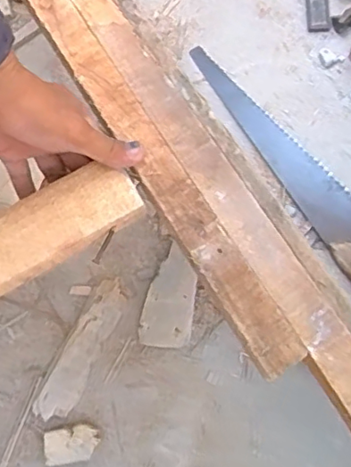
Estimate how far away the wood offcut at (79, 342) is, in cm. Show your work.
Edges: (119, 282), (46, 422)
Physical span ≈ 18.4 cm
Apparent span = sqrt((119 - 46)^2 + (422 - 282)^2) = 158 px
Focal length ≈ 570 px
Distance = focal length * physical span / apparent span = 570 * 18.4 / 158 = 66.4 cm
